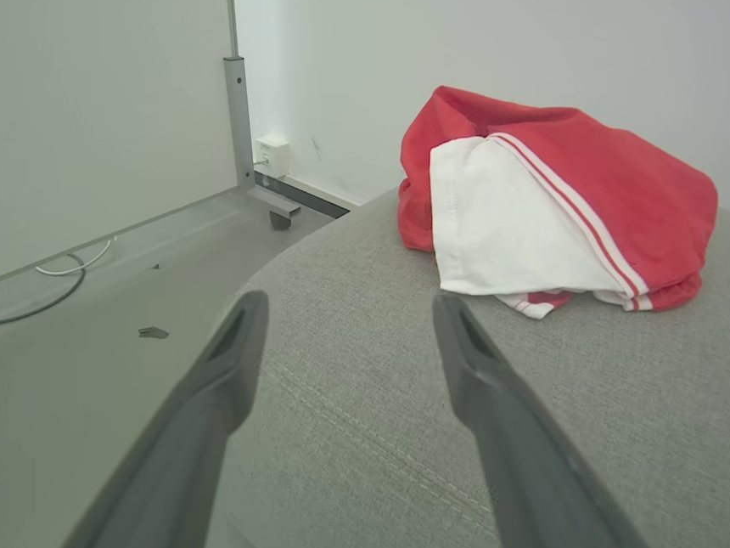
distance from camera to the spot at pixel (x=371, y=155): 93.9 cm.
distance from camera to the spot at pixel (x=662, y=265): 26.6 cm.
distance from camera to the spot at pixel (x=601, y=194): 28.3 cm.
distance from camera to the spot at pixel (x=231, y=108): 93.3 cm.
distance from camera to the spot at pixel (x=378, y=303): 28.6 cm.
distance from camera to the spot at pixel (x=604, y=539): 5.4 cm.
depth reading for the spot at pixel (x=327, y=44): 88.3 cm.
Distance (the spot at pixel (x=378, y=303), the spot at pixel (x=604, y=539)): 23.3 cm.
